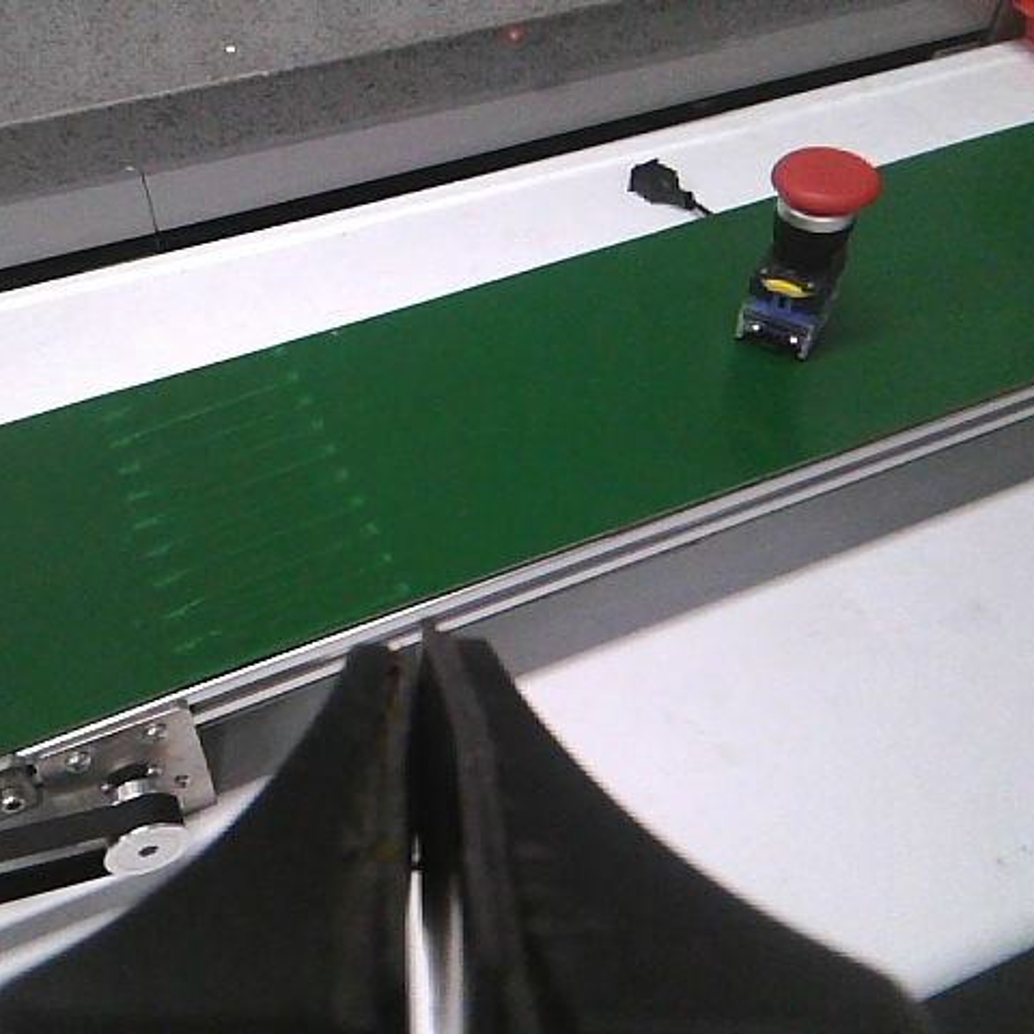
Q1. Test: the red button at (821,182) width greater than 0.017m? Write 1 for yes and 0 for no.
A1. 1

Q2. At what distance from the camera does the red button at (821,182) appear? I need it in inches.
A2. around 14.6in

